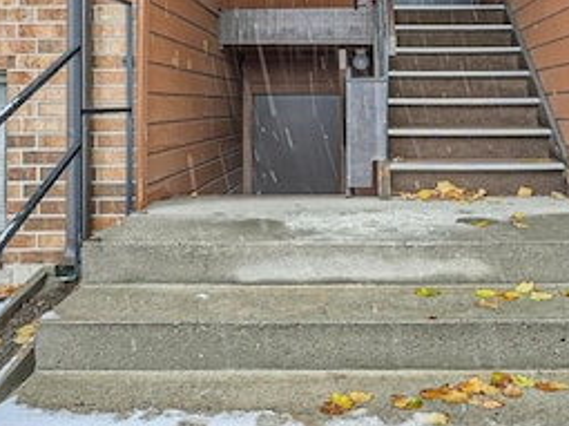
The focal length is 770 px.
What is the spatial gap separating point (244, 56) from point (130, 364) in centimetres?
475

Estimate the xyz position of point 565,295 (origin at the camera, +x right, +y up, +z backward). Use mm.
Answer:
(1117, -327, -2997)

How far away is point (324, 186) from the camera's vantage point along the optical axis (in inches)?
319

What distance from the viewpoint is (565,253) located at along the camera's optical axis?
123 inches

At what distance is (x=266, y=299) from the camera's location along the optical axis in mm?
3054

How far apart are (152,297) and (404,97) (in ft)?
9.23

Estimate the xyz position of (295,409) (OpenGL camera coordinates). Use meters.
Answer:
(0.04, -0.62, -2.56)

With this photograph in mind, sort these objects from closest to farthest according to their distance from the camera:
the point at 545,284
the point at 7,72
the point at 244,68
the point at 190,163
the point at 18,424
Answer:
1. the point at 18,424
2. the point at 545,284
3. the point at 7,72
4. the point at 190,163
5. the point at 244,68

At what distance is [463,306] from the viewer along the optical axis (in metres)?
2.92

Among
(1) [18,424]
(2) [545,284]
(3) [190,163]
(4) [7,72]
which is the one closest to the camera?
(1) [18,424]

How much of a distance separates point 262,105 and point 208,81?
1.69 meters

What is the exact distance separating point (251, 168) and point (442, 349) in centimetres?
494

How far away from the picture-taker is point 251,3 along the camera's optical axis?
621 centimetres

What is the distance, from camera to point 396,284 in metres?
3.16

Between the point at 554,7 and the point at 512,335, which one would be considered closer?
the point at 512,335

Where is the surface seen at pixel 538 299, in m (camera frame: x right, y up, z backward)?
(0.99, -0.34, -2.96)

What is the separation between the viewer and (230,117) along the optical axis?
6905 millimetres

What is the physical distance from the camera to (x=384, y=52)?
16.9 feet

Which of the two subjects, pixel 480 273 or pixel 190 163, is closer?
pixel 480 273

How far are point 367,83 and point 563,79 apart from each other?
1.22 metres

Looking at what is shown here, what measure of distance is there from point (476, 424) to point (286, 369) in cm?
73

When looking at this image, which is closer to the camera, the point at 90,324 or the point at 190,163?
the point at 90,324

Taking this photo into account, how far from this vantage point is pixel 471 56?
5574 millimetres
